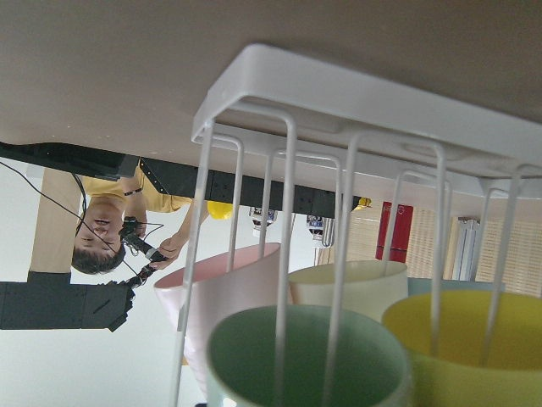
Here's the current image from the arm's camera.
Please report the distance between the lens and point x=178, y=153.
43.6 centimeters or so.
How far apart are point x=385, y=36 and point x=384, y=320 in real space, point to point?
roughly 11.9 centimeters
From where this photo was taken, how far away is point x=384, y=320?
That's 16.9 centimeters.
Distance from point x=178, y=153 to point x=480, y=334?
34.5 centimeters or so.
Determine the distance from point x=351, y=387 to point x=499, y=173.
Close to 19.0 centimeters.
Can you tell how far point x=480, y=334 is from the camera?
17.8 centimeters or so.
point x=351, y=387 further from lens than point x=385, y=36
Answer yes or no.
yes
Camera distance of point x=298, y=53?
Roughly 11.4 centimeters from the viewpoint.
